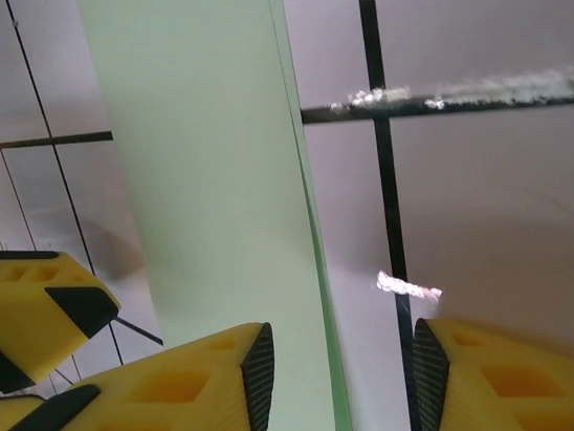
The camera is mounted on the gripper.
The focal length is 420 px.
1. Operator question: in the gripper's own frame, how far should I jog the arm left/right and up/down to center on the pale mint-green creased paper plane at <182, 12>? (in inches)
left by 1.8 in; up by 2.6 in
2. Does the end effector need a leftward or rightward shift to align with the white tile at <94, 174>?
left
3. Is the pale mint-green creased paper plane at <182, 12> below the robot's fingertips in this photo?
no
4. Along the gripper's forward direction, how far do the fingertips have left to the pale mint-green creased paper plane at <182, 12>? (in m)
0.061 m
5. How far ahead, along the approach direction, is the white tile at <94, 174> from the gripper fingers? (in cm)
10.6 cm
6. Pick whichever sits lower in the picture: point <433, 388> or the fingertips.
point <433, 388>
